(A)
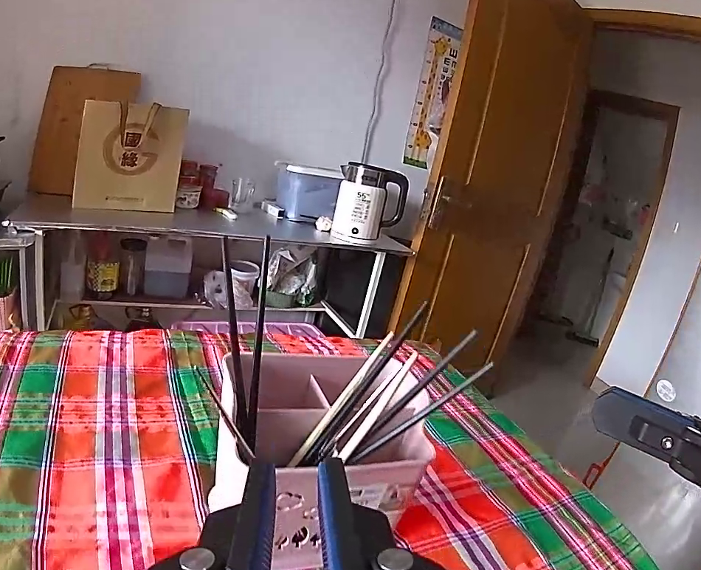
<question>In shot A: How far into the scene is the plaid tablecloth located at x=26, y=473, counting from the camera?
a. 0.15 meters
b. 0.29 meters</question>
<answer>b</answer>
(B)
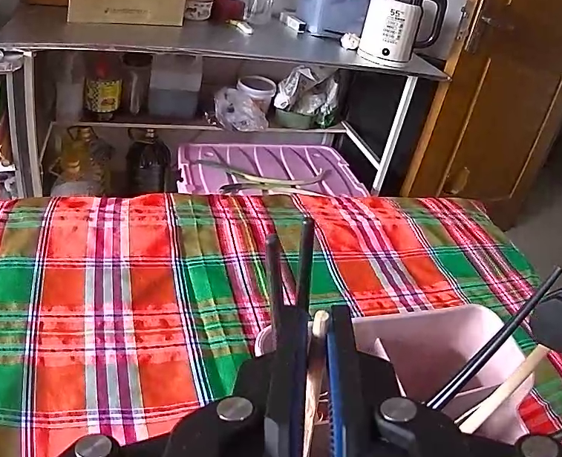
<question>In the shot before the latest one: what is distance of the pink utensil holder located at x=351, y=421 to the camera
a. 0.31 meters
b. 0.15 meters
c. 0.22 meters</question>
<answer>a</answer>
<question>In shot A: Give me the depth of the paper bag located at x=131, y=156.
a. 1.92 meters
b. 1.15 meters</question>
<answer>b</answer>
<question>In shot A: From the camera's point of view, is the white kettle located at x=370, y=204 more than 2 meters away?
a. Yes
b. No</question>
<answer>b</answer>
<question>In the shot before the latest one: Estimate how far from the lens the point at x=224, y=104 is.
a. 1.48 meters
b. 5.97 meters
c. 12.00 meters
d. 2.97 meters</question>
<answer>a</answer>
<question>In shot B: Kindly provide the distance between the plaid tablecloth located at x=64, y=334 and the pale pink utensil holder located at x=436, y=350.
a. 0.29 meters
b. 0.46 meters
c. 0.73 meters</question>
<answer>a</answer>
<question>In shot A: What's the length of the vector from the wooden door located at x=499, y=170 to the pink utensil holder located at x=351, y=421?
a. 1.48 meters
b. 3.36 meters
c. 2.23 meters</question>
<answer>a</answer>
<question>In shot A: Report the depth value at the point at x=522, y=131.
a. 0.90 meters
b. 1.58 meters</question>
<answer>b</answer>
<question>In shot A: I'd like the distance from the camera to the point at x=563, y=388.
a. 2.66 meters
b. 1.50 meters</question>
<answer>a</answer>
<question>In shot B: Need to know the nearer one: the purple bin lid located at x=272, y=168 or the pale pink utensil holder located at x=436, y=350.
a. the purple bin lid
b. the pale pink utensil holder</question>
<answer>b</answer>
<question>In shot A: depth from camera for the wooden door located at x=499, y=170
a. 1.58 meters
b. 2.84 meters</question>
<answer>a</answer>
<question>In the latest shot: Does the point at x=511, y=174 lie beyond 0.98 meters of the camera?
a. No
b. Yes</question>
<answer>b</answer>
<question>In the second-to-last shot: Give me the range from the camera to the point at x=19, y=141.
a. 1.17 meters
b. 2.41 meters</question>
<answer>a</answer>
